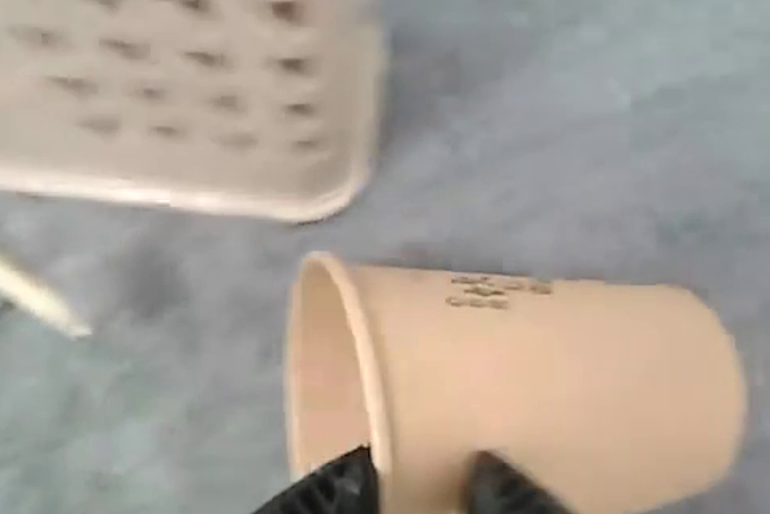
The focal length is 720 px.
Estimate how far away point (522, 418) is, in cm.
14.0
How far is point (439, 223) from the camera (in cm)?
21.1
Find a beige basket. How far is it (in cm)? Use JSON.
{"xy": [221, 95], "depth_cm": 14.9}
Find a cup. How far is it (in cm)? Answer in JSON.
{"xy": [605, 388], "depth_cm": 15.0}
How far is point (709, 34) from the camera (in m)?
0.235
